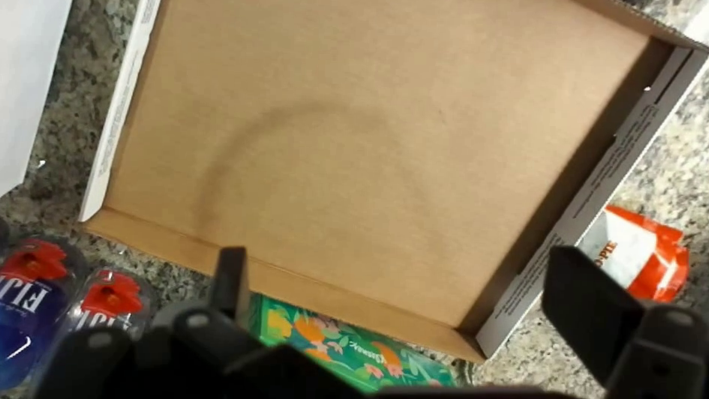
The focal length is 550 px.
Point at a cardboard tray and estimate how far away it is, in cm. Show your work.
Location: (389, 118)
Opposite edges: (130, 36), (610, 194)
Size in pixels = √((610 - 130)² + (194 - 36)²) = 505 px
Real size ≈ 39.6 cm
Depth = focal length · real size / size in pixels = 550 · 39.6 / 505 = 43.1 cm
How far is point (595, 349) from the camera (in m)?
0.13
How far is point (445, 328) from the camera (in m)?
0.55
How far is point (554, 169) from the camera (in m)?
0.48
